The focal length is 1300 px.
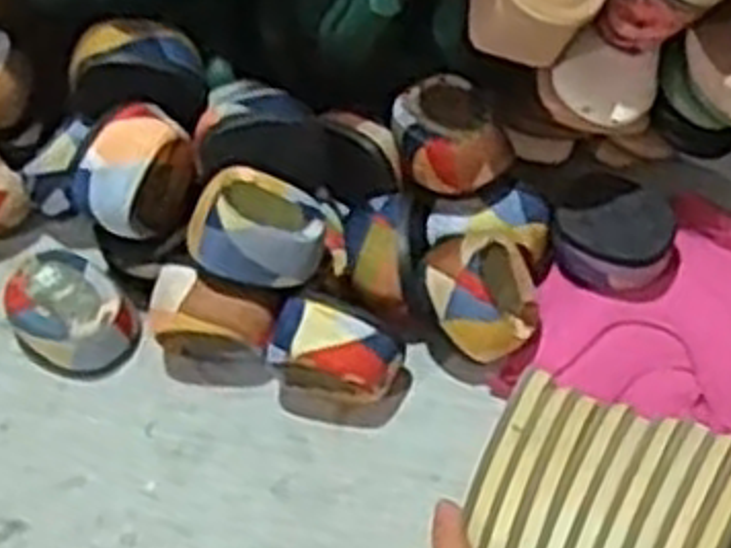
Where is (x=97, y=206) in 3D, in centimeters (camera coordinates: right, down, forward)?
(-12.5, -3.1, 65.5)

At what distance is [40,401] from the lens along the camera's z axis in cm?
68.0

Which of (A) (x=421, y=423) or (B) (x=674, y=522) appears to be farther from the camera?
(A) (x=421, y=423)

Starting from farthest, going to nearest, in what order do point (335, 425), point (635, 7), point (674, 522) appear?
1. point (335, 425)
2. point (635, 7)
3. point (674, 522)

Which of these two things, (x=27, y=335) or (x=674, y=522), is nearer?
(x=674, y=522)

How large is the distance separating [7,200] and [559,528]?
34.6 cm

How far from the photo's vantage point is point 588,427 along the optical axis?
54.9 centimetres

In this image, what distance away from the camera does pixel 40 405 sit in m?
0.679

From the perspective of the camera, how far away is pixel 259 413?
0.663 m

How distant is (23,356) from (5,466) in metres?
0.061

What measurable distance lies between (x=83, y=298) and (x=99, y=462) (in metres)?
0.081

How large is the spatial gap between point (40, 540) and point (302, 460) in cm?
12.6

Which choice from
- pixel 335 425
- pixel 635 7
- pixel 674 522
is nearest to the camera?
pixel 674 522

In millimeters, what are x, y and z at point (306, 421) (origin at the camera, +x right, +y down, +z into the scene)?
(-28, 74, 657)

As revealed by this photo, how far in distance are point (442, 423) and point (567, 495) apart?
12.8 cm

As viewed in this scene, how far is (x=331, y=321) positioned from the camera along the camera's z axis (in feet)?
2.062

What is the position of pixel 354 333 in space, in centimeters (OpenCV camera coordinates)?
(-0.5, 2.8, 62.6)

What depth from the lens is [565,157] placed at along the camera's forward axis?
2.294ft

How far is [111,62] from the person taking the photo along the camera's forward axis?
67.2 centimetres

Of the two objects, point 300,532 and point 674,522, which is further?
point 300,532

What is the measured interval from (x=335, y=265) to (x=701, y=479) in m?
0.226

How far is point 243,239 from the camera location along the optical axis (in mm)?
627

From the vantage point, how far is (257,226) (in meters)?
0.628
